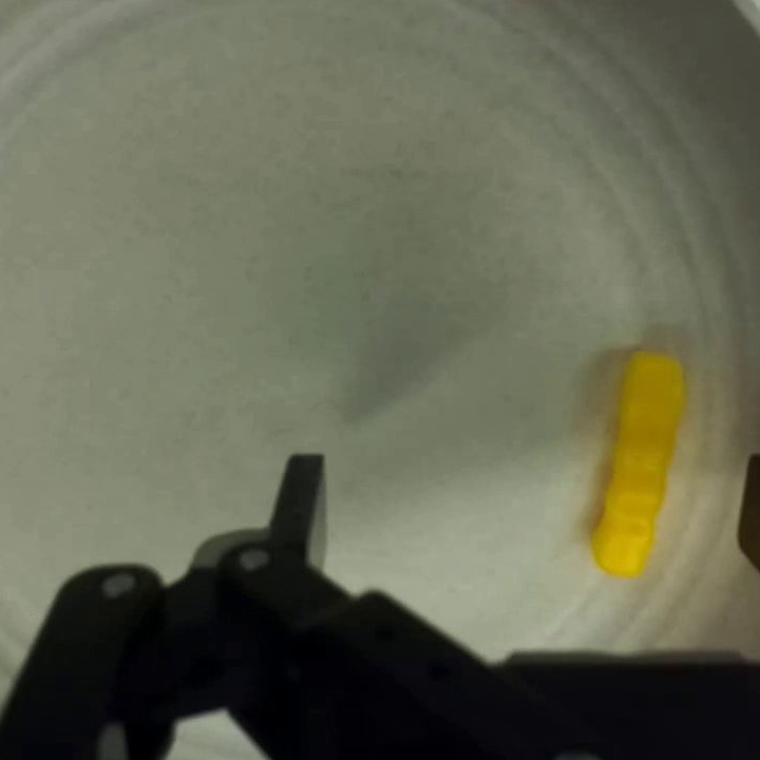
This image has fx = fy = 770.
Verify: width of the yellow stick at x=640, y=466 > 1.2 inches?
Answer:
Nope
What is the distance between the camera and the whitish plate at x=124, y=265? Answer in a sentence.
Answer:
It's about 7.5 inches away.
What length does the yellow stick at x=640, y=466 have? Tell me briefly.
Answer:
Best guess, 2.1 inches.
